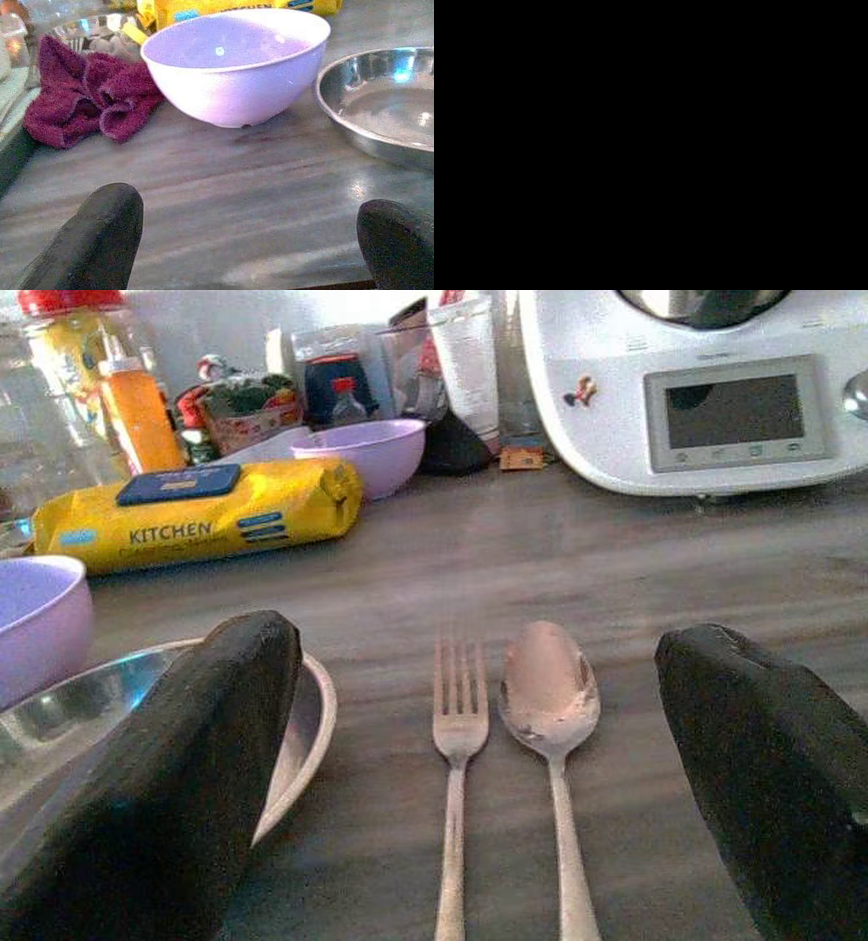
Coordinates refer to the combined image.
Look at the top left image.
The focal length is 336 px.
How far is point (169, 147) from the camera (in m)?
0.251
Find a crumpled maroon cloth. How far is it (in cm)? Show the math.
Location: (88, 98)
Endpoints: (41, 88), (149, 119)
Size in pixels = √((149 − 41)² + (119 − 88)²) = 112 px
Physical size ≈ 9.8 cm
Distance from the camera = focal length × physical size ÷ size in pixels = 336 × 9.8 ÷ 112 = 29.4 cm
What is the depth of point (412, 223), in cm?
7.8
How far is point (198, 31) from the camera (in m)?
0.281
